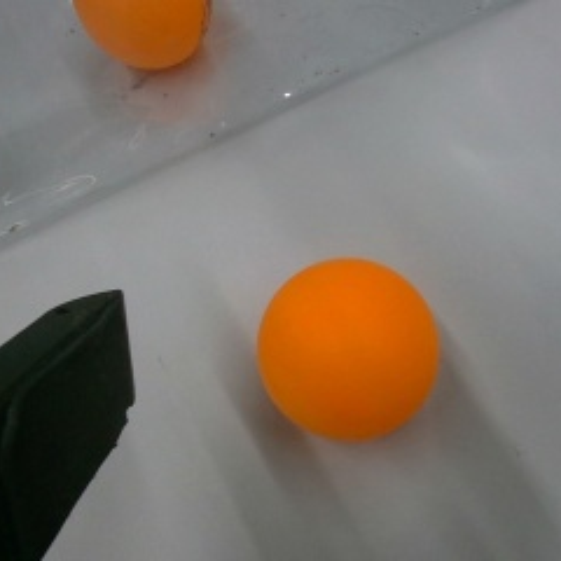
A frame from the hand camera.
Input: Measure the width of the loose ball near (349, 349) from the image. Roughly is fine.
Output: about 39 millimetres
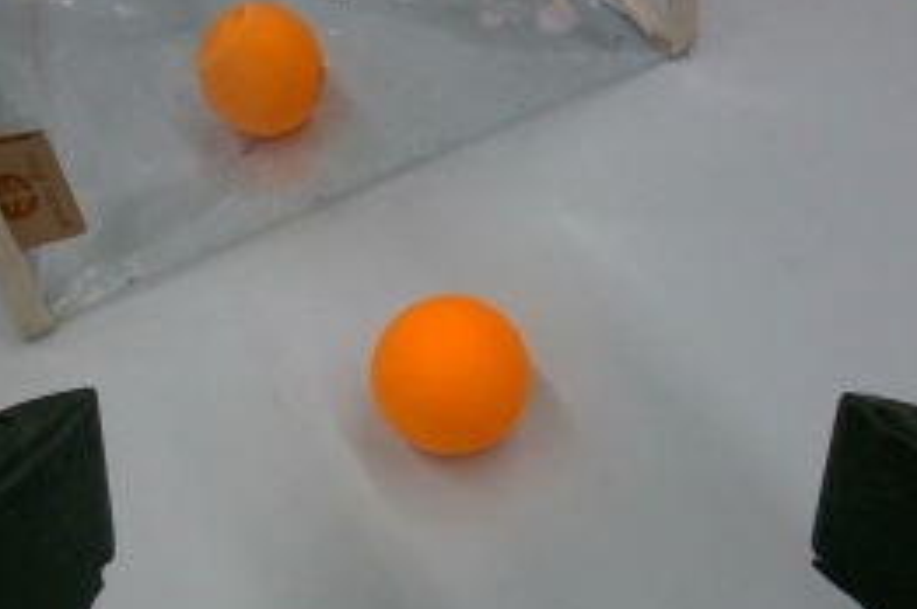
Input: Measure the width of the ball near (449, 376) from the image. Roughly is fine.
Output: about 38 millimetres
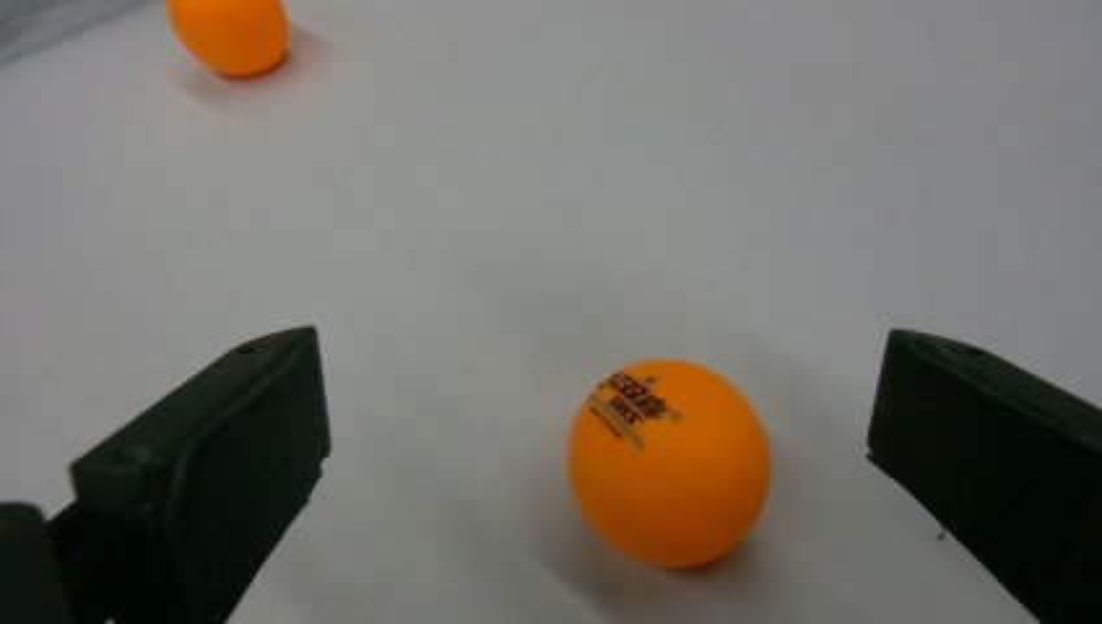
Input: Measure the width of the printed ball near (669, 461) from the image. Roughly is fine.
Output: about 38 millimetres
